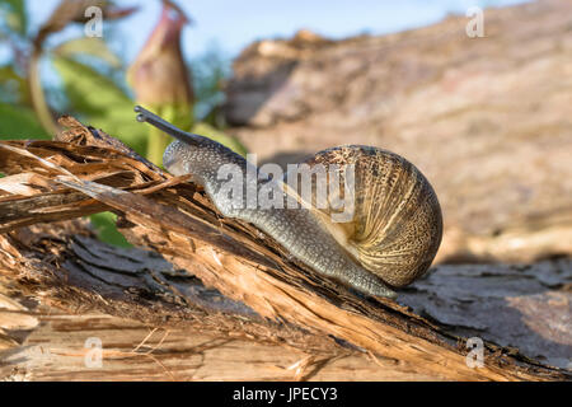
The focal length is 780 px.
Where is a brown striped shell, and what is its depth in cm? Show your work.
Position in the image: (387, 214)
Opposite edges: (354, 145), (417, 277)
Apparent size = √((417 − 354)² + (277 − 145)²) = 146 px
Real size ≈ 3.0 cm
Depth = focal length × real size ÷ apparent size = 780 × 3.0 ÷ 146 = 16.0 cm
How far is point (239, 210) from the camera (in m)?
0.155
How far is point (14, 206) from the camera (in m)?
0.146
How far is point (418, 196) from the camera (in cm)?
15.8
